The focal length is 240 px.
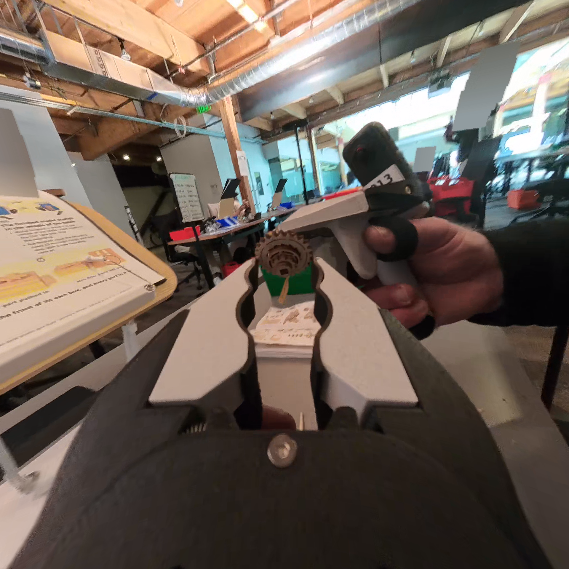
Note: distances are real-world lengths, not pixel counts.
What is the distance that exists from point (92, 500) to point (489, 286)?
274mm

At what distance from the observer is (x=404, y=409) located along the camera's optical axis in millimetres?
60

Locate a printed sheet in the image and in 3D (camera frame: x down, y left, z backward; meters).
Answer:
(286, 326), at (0.086, -0.004, -0.488)

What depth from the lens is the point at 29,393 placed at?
1608mm

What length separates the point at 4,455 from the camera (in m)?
0.227

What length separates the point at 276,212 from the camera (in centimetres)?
402.3

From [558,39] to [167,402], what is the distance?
7.560 meters

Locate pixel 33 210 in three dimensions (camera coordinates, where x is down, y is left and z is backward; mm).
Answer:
(-102, 349, -331)

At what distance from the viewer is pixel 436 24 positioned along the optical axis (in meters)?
3.007

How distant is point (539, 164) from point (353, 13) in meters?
3.503

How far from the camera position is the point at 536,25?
4173 millimetres

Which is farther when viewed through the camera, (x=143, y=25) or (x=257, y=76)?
(x=257, y=76)

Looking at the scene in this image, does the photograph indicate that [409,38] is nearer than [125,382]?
No

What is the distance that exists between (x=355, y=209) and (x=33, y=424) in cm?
57.0

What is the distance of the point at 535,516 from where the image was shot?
0.573ft

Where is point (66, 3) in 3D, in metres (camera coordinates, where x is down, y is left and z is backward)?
(-2.735, 2.123, -2.326)

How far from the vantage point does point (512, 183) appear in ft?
14.001

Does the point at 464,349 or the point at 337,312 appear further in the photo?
the point at 464,349

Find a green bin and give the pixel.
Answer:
(293,283)
